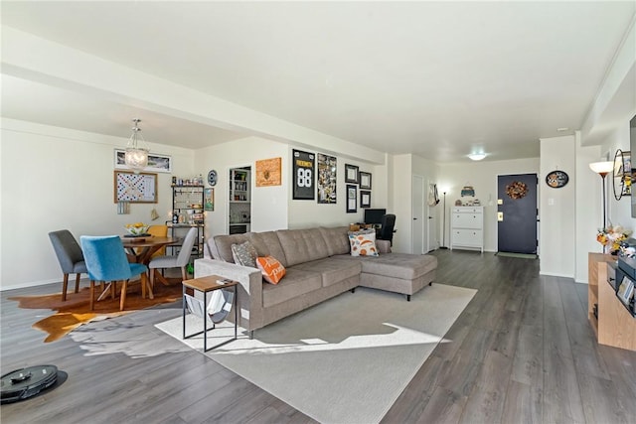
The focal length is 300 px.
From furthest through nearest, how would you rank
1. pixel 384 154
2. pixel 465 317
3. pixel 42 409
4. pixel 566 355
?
pixel 384 154 → pixel 465 317 → pixel 566 355 → pixel 42 409

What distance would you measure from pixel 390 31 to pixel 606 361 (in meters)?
2.96

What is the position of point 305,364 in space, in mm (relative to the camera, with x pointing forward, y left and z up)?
(2293, 95, -1165)

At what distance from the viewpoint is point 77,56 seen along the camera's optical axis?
2.38m

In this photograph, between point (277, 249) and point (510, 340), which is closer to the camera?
point (510, 340)

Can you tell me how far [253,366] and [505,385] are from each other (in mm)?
1752

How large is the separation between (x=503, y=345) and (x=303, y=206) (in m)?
3.34

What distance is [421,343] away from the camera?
264cm

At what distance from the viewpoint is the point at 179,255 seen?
4.24 meters

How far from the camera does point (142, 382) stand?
2.06 metres

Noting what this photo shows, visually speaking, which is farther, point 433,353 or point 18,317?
point 18,317

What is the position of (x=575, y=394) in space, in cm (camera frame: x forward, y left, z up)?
(192, -164, -116)

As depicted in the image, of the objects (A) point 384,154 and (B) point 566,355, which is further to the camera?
(A) point 384,154

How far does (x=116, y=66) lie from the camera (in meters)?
2.59

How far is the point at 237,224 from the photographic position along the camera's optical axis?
660 cm

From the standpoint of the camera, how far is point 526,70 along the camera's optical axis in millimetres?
2648

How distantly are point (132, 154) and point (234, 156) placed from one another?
5.81 feet

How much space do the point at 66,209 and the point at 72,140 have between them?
1.14 m

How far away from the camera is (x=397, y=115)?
400cm

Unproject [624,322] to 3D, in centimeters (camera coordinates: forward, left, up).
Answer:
(251, -256, -92)

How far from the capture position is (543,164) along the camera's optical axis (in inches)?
208

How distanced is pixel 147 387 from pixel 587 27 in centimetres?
383

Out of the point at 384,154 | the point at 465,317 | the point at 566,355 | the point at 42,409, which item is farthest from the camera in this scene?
the point at 384,154
